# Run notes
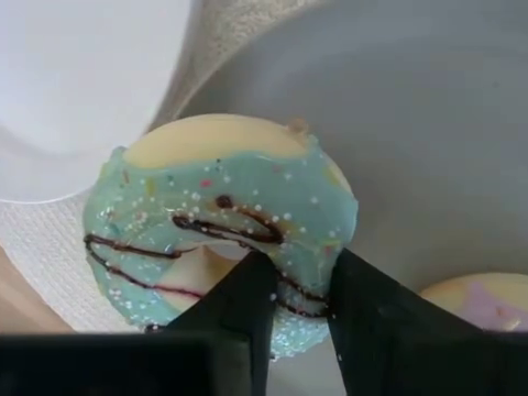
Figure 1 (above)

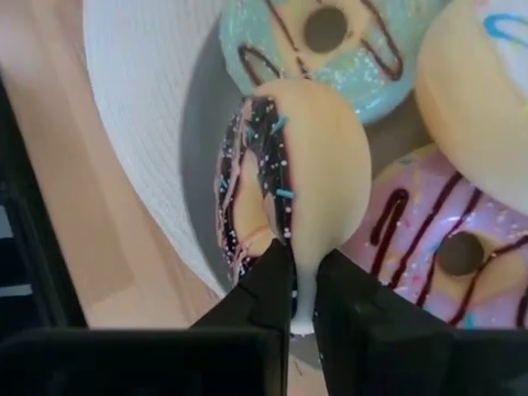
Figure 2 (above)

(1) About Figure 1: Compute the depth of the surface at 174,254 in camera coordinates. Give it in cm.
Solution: About 9.2 centimeters
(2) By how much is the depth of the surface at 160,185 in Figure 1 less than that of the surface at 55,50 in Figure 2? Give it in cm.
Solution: 14.3 centimeters
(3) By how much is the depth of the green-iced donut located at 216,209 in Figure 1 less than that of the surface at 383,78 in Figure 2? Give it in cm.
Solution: 4.5 centimeters
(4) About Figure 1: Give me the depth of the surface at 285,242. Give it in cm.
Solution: About 8.1 centimeters
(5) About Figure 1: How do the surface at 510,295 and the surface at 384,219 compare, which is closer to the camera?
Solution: The surface at 510,295
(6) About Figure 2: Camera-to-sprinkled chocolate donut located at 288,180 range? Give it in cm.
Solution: About 9.0 centimeters
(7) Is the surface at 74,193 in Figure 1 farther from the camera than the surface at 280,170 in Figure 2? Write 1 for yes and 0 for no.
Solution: 1
